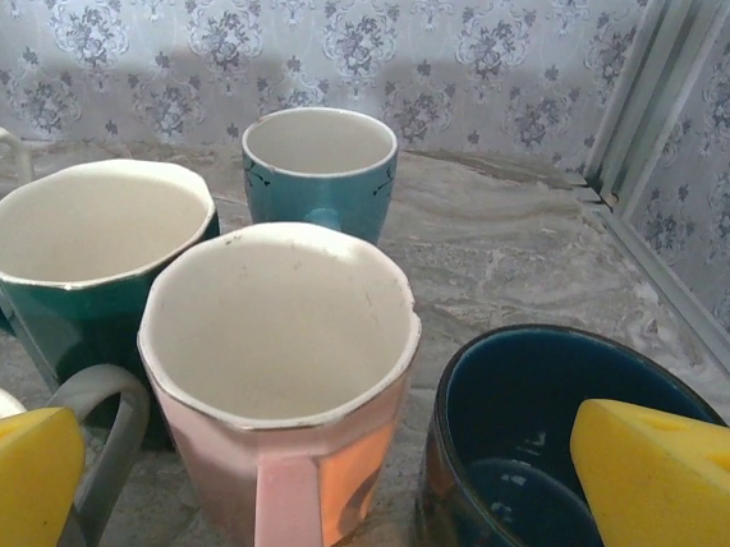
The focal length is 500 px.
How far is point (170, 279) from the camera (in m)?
0.157
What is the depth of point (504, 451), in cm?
21.8
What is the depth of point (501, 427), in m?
0.209
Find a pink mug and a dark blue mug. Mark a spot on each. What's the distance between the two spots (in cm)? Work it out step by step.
Pink mug: at (278, 354), depth ≈ 18.8 cm
Dark blue mug: at (551, 432), depth ≈ 20.5 cm
Offset in the image plane ≈ 11.7 cm
Depth offset = 20.5 - 18.8 = 1.7 cm
Straight-line distance = √(offset in the image plane² + depth offset²) = √(11.7² + 1.7²) = 11.8 cm
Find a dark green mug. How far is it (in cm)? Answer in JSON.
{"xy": [91, 266], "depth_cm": 20.7}
